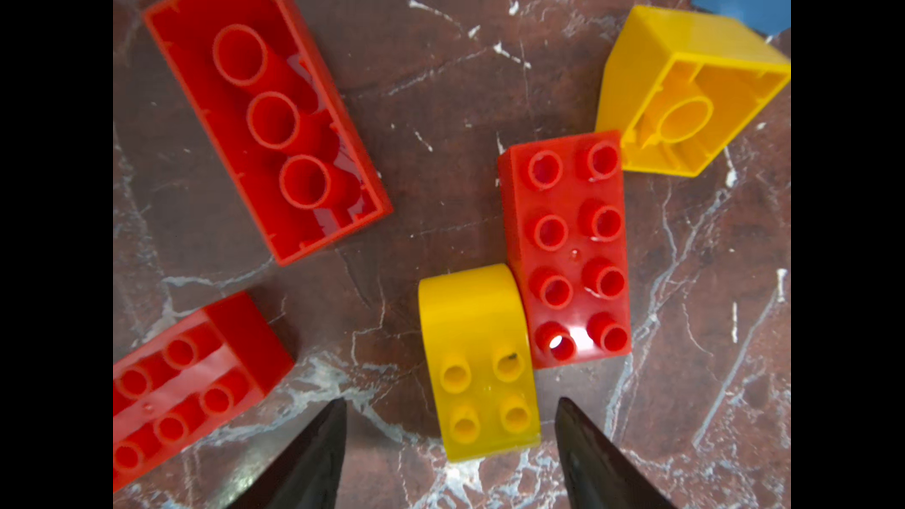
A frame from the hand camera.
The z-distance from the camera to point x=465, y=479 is 11.5 cm.
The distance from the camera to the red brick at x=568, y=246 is 8.4 cm.
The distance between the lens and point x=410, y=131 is 9.5 cm.
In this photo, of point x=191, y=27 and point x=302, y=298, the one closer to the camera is point x=191, y=27.
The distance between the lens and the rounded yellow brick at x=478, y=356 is 8.8 cm.
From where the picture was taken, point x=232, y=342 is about 8.6 cm away.
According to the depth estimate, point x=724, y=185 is 10.3 cm from the camera.
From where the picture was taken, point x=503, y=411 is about 8.8 cm away.
